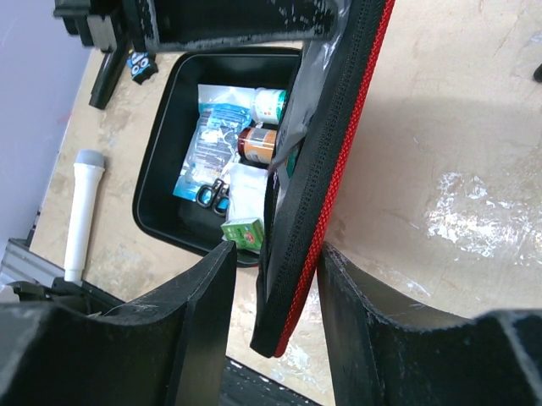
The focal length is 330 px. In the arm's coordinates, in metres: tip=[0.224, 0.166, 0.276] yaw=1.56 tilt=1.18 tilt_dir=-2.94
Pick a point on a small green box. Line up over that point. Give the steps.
Small green box: pixel (246, 232)
Spot straight below the gripper: (274, 248)
Gap right in the image ≈ -0.144 m
Gap up in the image ≈ 0.050 m
Image right, in the arm's axes = (cos(yaw), sin(yaw)) = (cos(1.56), sin(1.56)) = (0.011, 1.000)
Image up, in the arm's axes = (-sin(yaw), cos(yaw)) = (-1.000, 0.011)
Move = gap right × image right + gap up × image up = -0.144 × (0.011, 1.000) + 0.050 × (-1.000, 0.011) = (-0.052, -0.143) m
Goal = tip + move = (0.224, 0.166) + (-0.052, -0.143) = (0.172, 0.023) m
Length of the move = √((-0.052)² + (-0.143)²) = 0.152 m
Lined up before moving (within 0.02 m)? 0.152 ≥ 0.02, so no
